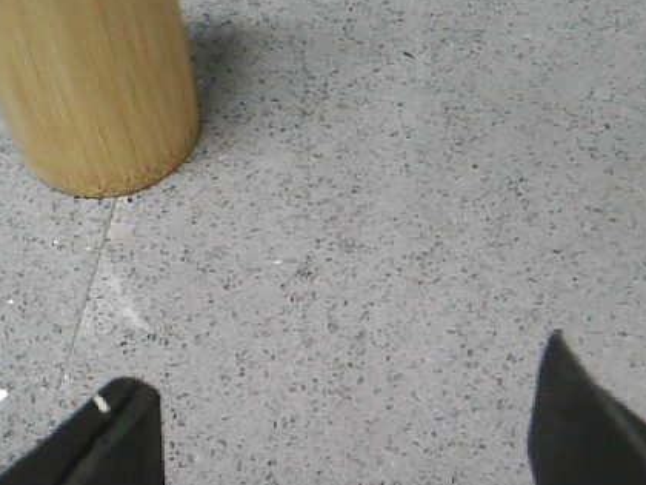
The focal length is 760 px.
What's the z-distance of the spot at pixel (253, 93) from the camera? Answer: approximately 0.359 m
the depth at the spot at pixel (22, 217)? Answer: approximately 0.320 m
Work out how far the spot at pixel (462, 250) is from the camera's viewpoint. Answer: approximately 0.312 m
